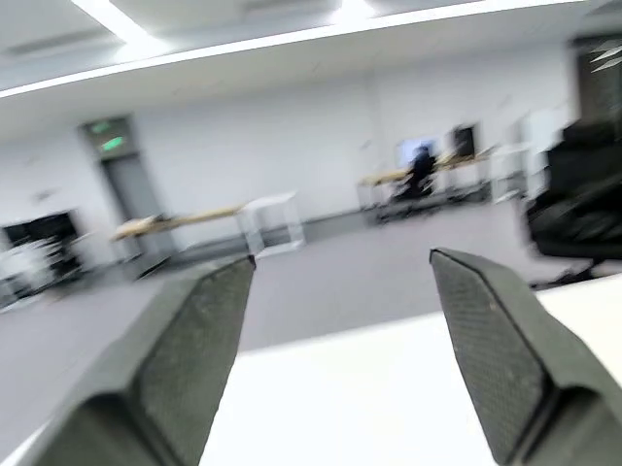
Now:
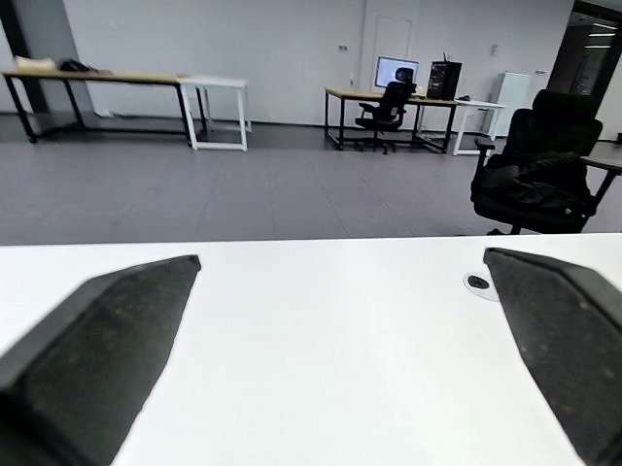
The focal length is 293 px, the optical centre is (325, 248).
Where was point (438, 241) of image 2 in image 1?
hidden
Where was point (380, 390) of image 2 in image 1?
out of view
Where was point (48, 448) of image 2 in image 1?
on the gripper
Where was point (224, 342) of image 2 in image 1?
out of view
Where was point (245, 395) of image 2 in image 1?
out of view
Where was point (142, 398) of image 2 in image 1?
on the gripper
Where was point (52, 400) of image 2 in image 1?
on the gripper
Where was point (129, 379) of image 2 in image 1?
on the gripper
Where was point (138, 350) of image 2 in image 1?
on the gripper
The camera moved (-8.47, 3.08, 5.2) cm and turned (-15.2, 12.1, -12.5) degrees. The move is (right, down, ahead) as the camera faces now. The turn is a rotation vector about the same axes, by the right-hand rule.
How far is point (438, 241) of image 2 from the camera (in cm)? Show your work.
Same point in image 1: hidden, so can't triangulate
Depth by eye ≈ 52.8 cm
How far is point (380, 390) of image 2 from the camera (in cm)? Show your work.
Same point in image 1: out of view, so can't triangulate
Depth by eye ≈ 27.3 cm
